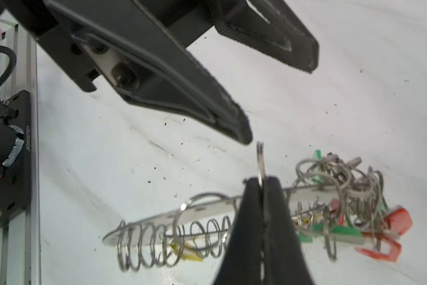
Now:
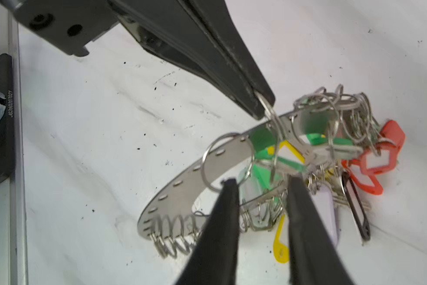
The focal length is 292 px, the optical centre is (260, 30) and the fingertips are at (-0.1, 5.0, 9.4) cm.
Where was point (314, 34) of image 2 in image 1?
[311, 74]
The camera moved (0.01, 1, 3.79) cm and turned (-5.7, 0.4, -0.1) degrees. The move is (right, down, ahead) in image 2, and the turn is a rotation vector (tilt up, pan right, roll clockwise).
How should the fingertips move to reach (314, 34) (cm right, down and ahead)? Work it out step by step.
In image 1: (311, 74)
Lens distortion: small, but non-square pixels can throw off triangulation
Depth by eye ≈ 34.1 cm
Right of the camera = (x - centre x) × depth / focal length = (314 - 260) × 34.1 / 292 = 6.3 cm
Down from the camera = (y - centre y) × depth / focal length = (34 - 30) × 34.1 / 292 = 0.5 cm
From the fingertips = (right, down, depth) - fingertips = (6.3, 0.5, 34.1) - (-0.1, 5.0, 9.4) = (6.4, -4.5, 24.7) cm
If I closed now, would that point be between the fingertips? no
